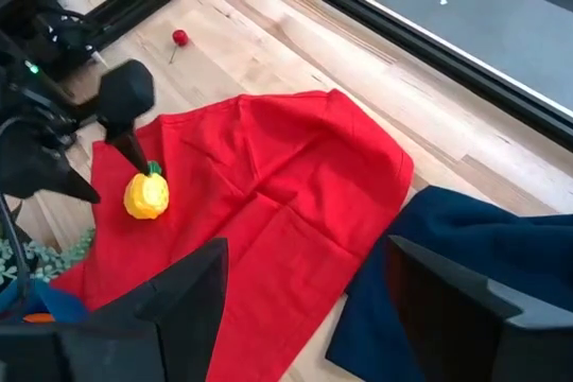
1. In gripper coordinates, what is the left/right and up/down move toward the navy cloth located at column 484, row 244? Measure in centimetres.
right: 17.4 centimetres, then down: 9.7 centimetres
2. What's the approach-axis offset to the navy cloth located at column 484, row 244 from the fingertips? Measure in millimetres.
~176 millimetres
